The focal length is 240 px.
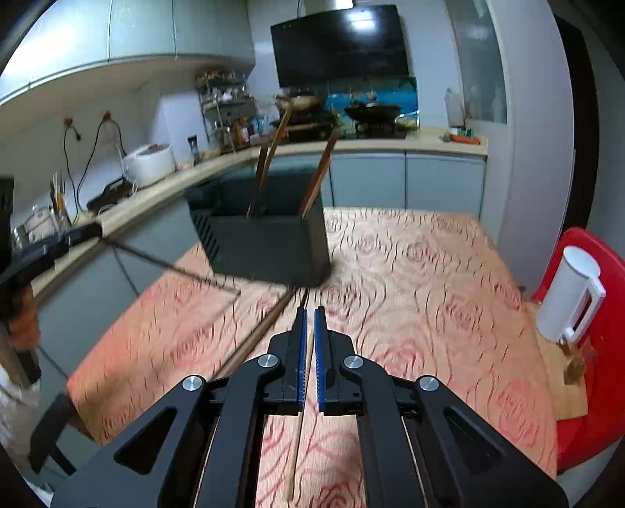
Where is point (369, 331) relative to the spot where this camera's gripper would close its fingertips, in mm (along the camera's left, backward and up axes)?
(-69, -142, -53)

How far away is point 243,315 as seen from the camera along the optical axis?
1.064ft

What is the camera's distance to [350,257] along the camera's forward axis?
0.41 metres

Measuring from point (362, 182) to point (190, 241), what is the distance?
2.696 ft

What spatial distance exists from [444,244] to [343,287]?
218 millimetres

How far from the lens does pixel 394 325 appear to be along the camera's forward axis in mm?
271

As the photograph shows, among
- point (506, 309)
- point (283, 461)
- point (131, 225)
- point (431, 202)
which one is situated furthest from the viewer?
point (431, 202)

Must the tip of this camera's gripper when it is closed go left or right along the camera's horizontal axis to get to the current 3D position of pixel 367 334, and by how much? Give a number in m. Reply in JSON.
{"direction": "right", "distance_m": 0.066}

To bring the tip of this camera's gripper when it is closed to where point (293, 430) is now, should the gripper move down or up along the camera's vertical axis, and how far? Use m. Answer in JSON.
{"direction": "down", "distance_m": 0.125}

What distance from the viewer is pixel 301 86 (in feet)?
4.46

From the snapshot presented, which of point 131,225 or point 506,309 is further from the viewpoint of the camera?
point 131,225

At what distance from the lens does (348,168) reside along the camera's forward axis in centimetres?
108.1

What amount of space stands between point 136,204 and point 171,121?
29.43 inches

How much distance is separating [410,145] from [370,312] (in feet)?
2.95

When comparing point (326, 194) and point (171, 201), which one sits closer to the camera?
point (171, 201)

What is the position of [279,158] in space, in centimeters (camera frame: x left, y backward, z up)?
(16.1, -117.7, 51.0)

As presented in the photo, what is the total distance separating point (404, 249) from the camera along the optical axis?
0.40 m

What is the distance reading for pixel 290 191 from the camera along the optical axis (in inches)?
12.47

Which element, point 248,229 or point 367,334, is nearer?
point 367,334

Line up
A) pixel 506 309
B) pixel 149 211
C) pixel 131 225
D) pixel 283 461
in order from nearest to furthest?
pixel 283 461
pixel 506 309
pixel 131 225
pixel 149 211

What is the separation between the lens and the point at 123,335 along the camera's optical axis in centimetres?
30.3

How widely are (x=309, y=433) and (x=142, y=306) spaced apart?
37.2cm

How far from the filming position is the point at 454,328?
0.807 ft

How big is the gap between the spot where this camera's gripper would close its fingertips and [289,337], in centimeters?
3.7

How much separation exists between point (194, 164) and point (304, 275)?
1.23m

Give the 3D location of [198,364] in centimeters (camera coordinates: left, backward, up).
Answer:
(14.0, -25.6, -13.4)

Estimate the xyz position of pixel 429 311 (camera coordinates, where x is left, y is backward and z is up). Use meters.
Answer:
(-0.153, -0.277, -0.071)
